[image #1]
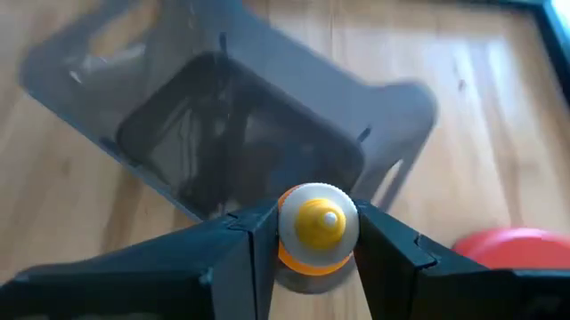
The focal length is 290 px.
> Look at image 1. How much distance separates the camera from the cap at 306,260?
approximately 8.6 cm
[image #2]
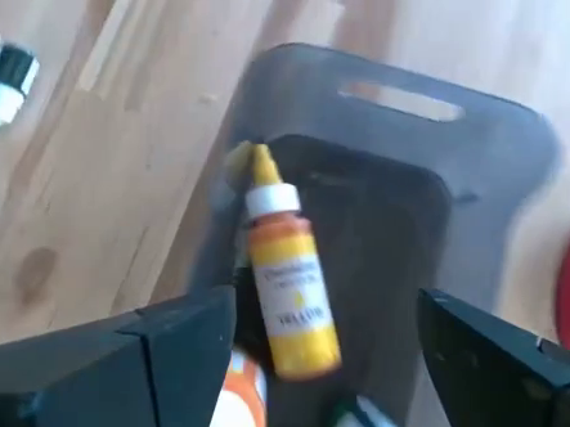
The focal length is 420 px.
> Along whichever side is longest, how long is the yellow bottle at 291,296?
approximately 12.4 cm
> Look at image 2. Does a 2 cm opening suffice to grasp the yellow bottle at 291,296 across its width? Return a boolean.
false
